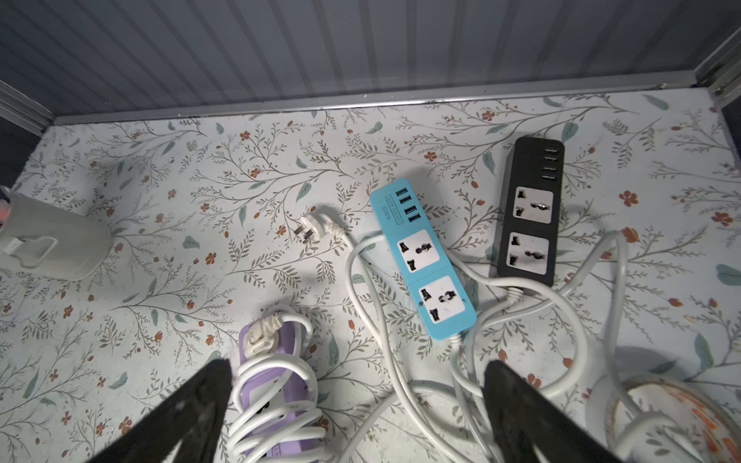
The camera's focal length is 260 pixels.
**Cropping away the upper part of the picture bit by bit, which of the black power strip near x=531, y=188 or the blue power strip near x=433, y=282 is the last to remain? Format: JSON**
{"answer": "the blue power strip"}

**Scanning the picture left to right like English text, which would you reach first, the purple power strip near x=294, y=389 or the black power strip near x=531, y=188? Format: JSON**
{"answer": "the purple power strip"}

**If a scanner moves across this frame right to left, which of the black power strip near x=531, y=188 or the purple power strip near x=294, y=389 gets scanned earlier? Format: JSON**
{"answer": "the black power strip"}

